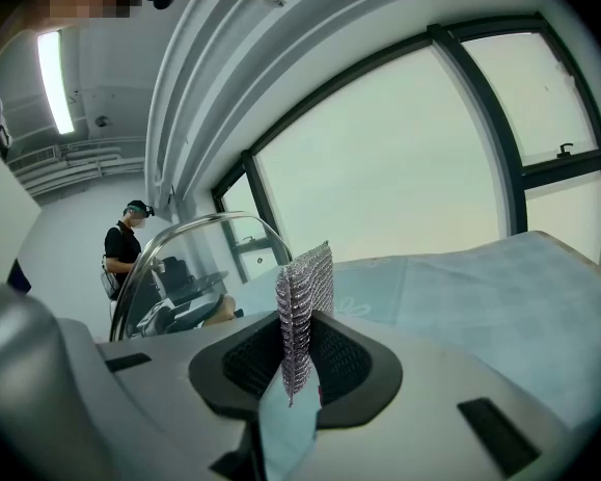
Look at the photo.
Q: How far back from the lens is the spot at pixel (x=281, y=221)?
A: around 1429 mm
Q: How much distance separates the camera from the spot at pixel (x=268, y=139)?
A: around 1175 mm
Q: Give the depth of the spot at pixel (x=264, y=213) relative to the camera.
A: around 1400 mm
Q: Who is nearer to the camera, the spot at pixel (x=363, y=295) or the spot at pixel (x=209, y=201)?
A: the spot at pixel (x=363, y=295)
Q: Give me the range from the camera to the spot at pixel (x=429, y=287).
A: around 343 mm
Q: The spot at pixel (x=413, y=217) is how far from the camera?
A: around 777 mm
